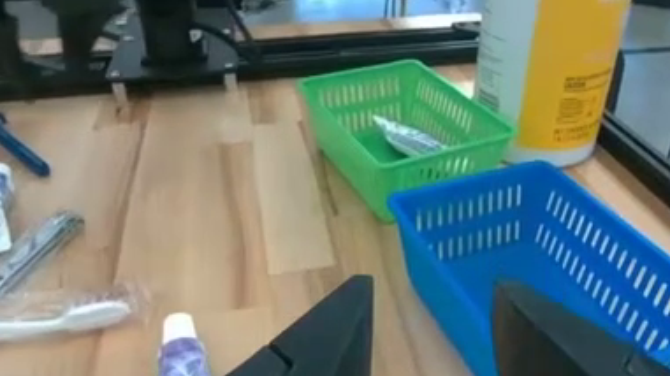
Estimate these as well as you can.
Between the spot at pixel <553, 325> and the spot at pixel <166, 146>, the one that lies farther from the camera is the spot at pixel <166, 146>.
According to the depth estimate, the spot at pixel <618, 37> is 40.5 centimetres from the camera.
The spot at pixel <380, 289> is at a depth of 34.1 centimetres.
